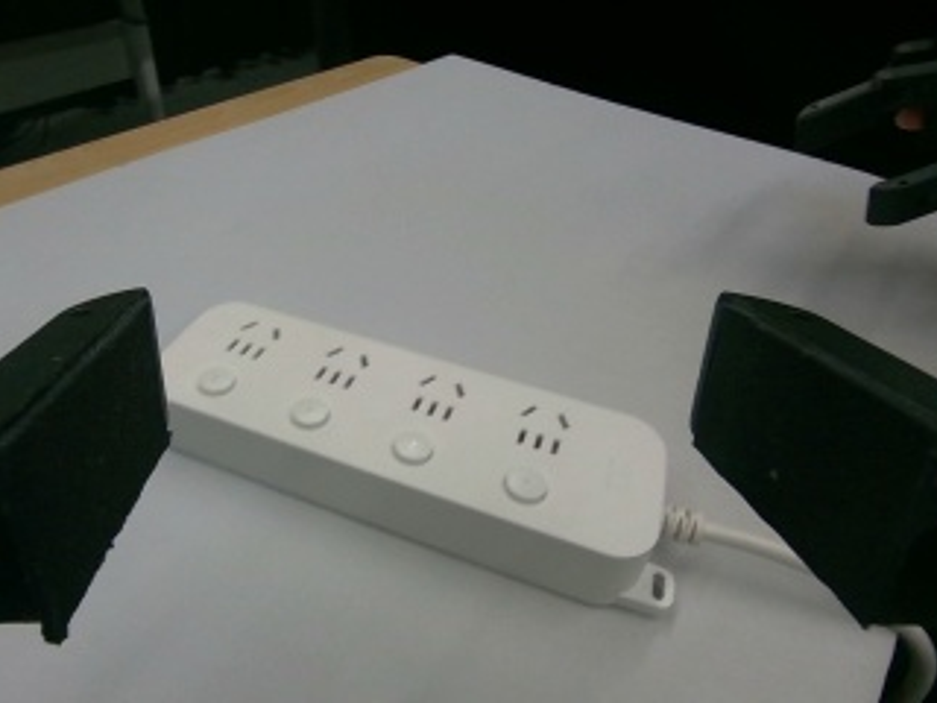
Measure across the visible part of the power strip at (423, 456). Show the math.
Physical span ≈ 7.2 cm
Opposite edges: (401, 533), (451, 365)
Span in pixels = √((451 - 401)² + (533 - 365)²) = 175 px
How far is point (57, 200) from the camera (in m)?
0.428
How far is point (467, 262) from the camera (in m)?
0.387
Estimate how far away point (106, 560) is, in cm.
23.0
